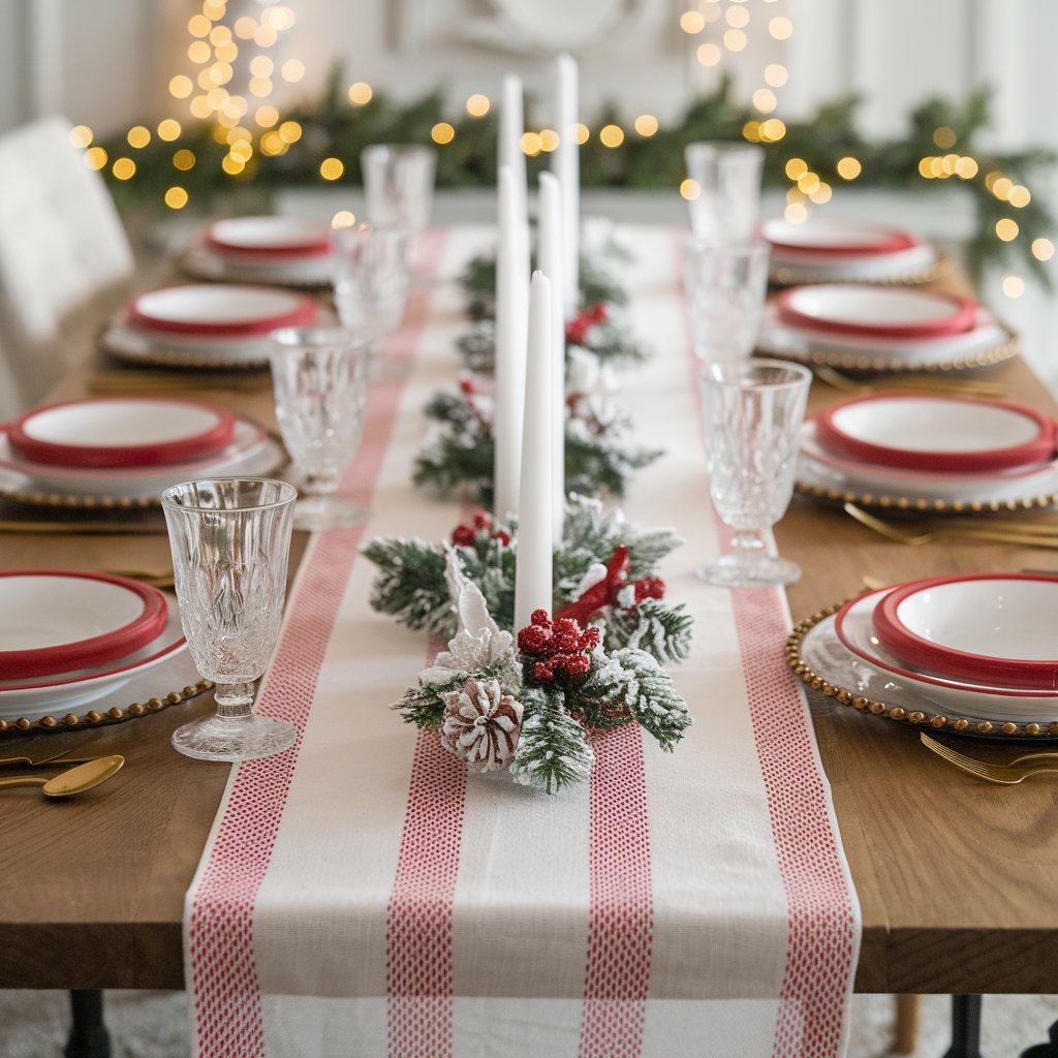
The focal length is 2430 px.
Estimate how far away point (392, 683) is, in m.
1.790
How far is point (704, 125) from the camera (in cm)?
438.5
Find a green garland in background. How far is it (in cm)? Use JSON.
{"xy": [624, 165], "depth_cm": 443.4}
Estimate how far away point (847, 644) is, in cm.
176.7
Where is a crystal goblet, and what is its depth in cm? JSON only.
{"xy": [231, 603], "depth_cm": 164.6}
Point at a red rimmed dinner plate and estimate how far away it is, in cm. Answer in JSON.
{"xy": [122, 433], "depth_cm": 233.8}
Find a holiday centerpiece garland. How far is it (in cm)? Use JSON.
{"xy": [548, 654], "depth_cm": 165.3}
